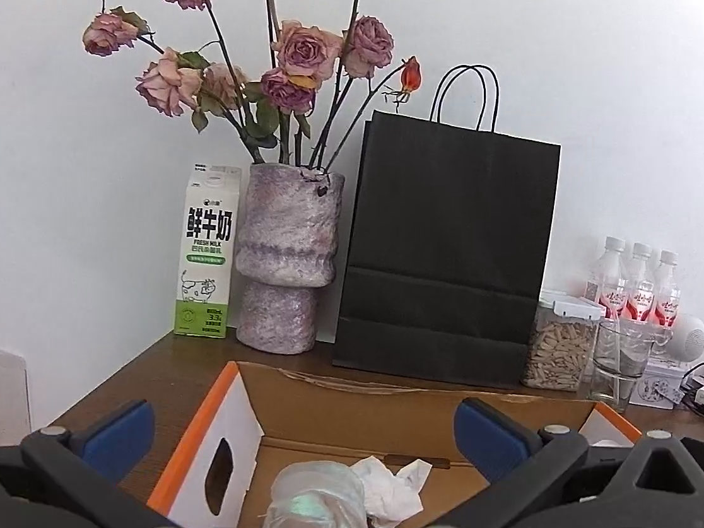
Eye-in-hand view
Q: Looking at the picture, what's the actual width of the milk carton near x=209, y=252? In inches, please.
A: 2.7 inches
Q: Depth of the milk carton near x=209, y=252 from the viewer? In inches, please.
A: 24.0 inches
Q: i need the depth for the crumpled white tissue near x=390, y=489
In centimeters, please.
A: 28.8 centimeters
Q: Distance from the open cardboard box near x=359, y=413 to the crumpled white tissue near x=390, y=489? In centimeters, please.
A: 8.6 centimeters
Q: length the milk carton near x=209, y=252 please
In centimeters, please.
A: 23.4 centimeters
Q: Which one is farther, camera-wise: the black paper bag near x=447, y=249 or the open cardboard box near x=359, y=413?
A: the black paper bag
